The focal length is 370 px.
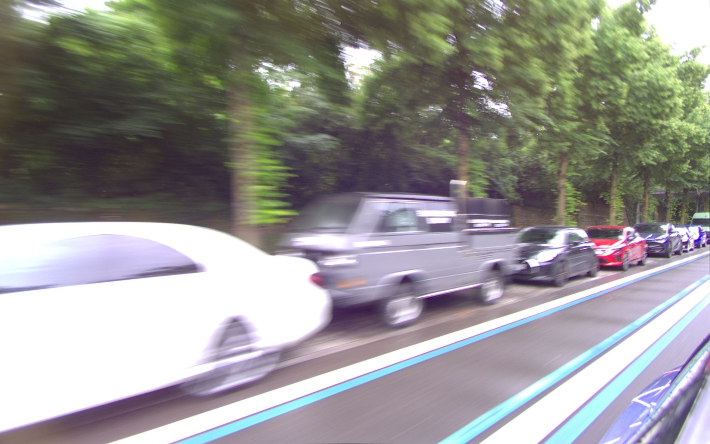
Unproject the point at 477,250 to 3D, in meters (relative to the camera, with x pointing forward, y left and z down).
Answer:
(6.38, -2.22, 0.55)

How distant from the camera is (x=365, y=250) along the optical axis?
4.78 m

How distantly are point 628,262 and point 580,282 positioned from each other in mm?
4115

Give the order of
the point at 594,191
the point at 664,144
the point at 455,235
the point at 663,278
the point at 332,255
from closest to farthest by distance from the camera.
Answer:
the point at 332,255
the point at 455,235
the point at 663,278
the point at 664,144
the point at 594,191

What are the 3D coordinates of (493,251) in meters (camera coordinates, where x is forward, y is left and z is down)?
(6.69, -2.61, 0.58)

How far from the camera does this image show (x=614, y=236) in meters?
12.2

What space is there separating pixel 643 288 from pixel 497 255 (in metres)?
4.31

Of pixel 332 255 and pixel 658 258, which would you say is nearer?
pixel 332 255

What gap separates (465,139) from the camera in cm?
1229

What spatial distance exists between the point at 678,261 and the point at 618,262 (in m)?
5.44

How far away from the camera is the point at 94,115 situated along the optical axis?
10.6 m

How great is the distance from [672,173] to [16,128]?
37703mm

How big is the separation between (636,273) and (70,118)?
1714 centimetres

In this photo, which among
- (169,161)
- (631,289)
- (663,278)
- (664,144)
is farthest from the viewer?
(664,144)

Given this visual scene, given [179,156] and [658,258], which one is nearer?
[179,156]

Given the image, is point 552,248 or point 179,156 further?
point 179,156

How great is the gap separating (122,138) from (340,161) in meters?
7.62

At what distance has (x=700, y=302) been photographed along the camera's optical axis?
6910 millimetres

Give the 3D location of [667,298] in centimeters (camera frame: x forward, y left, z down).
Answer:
(719, -621, 152)

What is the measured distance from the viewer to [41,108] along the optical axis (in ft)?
31.7

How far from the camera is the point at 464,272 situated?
6120 millimetres

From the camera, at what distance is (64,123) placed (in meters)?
9.81

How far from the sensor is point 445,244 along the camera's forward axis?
575 centimetres
